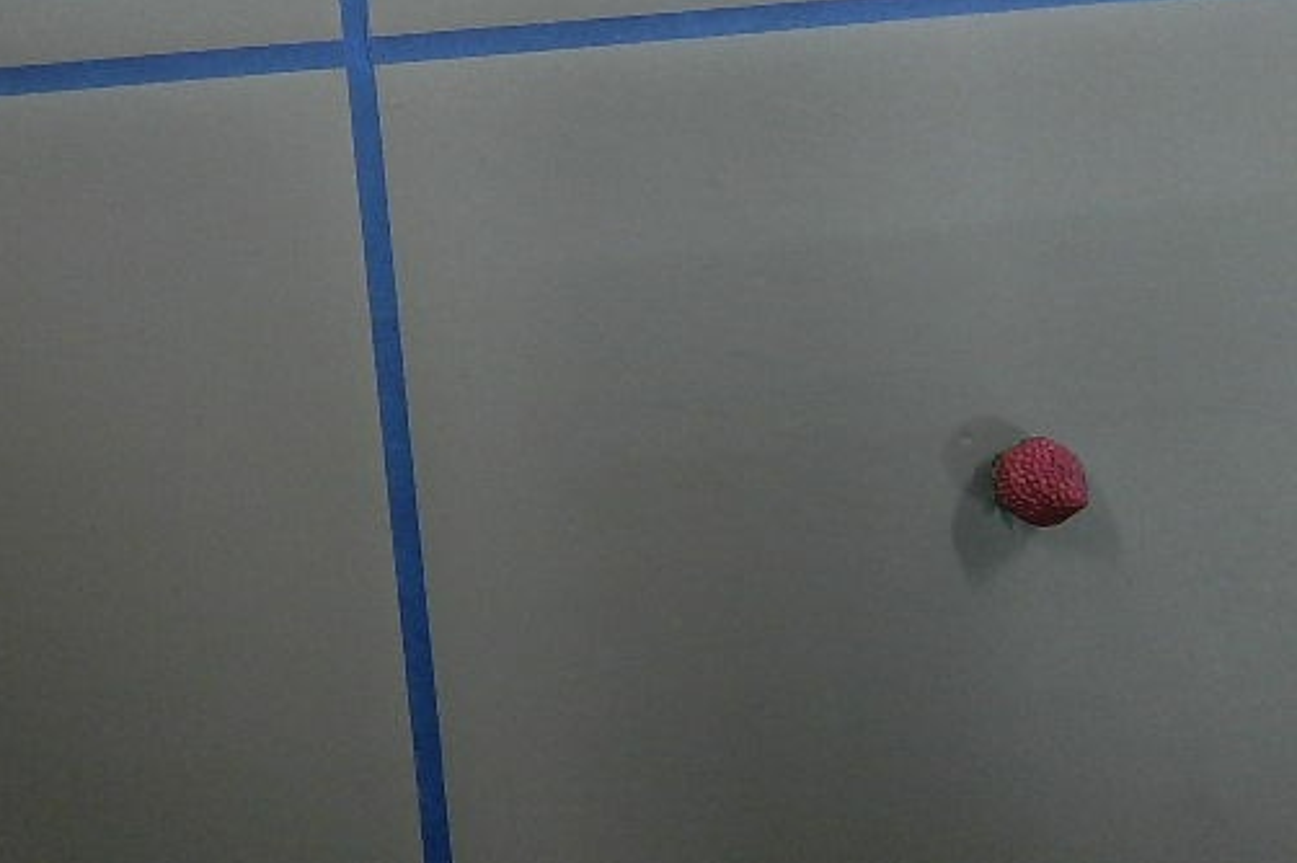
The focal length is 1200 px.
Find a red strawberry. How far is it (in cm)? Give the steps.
Location: (1039, 474)
Edges: (998, 503), (1079, 462)
Apparent span = sqrt((1079 - 998)^2 + (503 - 462)^2) = 91 px
Real span: about 3.1 cm
Distance = focal length * real span / apparent span = 1200 * 3.1 / 91 = 40.9 cm
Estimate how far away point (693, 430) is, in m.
0.434
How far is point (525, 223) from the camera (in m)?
0.430
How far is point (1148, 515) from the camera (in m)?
0.445
